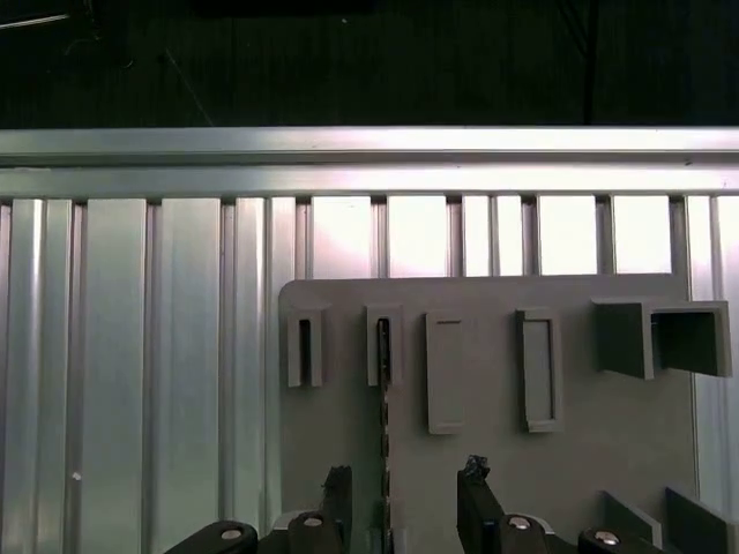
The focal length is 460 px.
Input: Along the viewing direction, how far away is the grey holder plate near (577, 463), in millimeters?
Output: Roughly 228 mm from the viewpoint.
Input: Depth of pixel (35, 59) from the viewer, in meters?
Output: Estimated at 1.065 m.
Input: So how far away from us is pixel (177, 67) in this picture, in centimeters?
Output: I'd estimate 106.6 cm.
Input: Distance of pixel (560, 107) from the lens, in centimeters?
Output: Depth: 106.7 cm.
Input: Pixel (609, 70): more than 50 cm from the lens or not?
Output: yep
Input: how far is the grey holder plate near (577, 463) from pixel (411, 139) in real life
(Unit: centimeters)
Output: My estimate is 18.7 cm.
